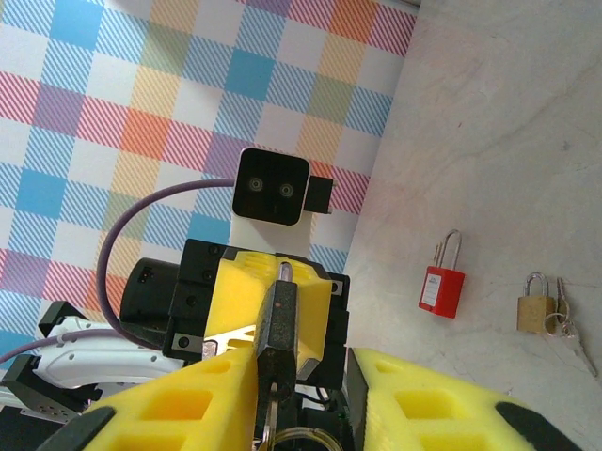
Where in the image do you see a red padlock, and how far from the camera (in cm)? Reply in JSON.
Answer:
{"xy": [442, 287], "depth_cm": 35.1}

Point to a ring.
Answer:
(303,440)

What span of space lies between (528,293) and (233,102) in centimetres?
65.6

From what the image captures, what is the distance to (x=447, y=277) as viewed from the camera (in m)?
0.351

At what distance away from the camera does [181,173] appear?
77.3 centimetres

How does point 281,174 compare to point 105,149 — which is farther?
point 105,149

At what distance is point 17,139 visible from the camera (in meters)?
0.740

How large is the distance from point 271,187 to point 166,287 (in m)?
0.117

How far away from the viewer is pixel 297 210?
0.219 metres

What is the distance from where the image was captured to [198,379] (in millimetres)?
73

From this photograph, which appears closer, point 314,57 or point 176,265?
point 176,265

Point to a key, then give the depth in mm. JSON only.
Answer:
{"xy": [271, 413], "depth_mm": 97}

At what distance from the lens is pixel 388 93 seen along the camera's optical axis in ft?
2.590

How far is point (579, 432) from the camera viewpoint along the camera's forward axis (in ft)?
0.684

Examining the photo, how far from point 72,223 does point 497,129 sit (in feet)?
2.573

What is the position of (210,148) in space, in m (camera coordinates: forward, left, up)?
(0.772, 0.181, 0.163)

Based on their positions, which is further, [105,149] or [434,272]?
[105,149]

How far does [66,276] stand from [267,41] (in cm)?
65.0

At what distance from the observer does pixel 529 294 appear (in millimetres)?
269

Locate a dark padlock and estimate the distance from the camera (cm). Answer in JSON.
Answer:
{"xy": [283, 315], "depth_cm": 10.4}

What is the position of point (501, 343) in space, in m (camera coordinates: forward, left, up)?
(0.283, -0.159, -0.090)

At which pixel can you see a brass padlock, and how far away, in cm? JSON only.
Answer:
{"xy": [535, 304], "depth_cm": 25.0}
